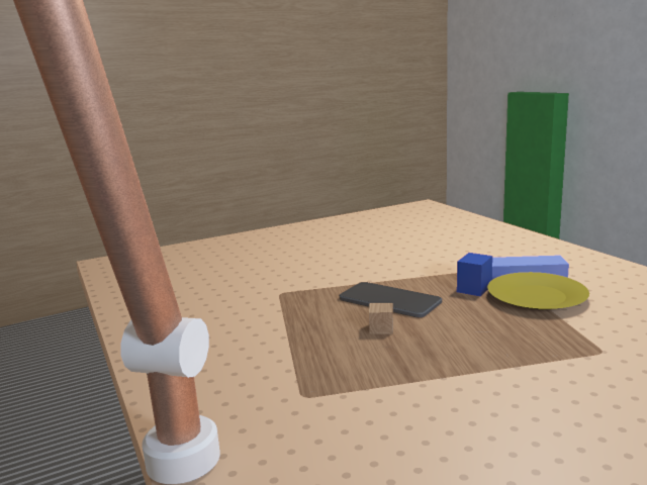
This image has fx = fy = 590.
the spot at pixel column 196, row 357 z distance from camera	546 mm
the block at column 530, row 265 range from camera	980 mm
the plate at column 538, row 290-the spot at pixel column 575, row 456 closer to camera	the spot at pixel column 575, row 456
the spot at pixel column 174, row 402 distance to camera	546 mm
